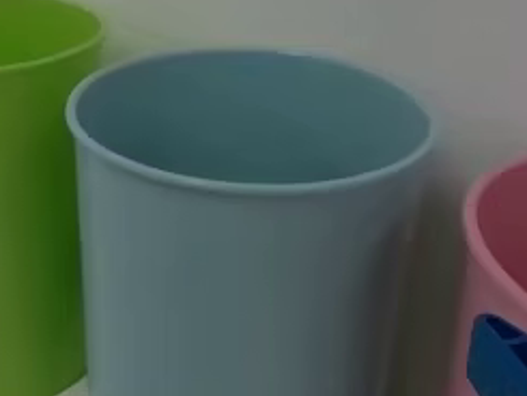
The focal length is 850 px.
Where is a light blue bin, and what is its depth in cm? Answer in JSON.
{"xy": [241, 263], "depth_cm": 32.8}
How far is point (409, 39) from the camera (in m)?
0.422
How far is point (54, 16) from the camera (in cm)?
54.8
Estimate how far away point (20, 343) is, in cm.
50.1
